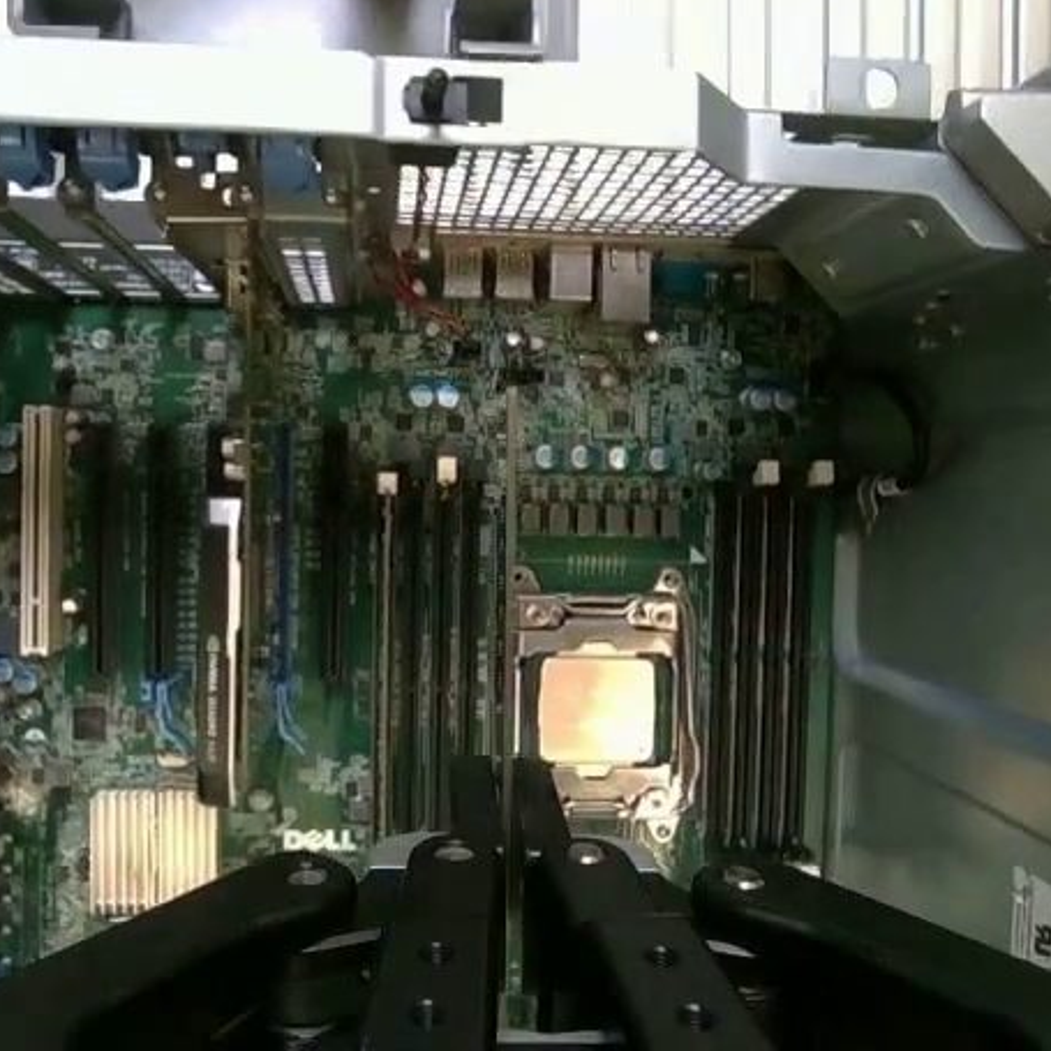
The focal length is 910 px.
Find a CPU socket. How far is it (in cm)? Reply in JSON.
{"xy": [604, 682], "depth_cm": 33.0}
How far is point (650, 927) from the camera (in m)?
0.09
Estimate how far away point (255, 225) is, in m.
0.22
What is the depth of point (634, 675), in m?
0.33
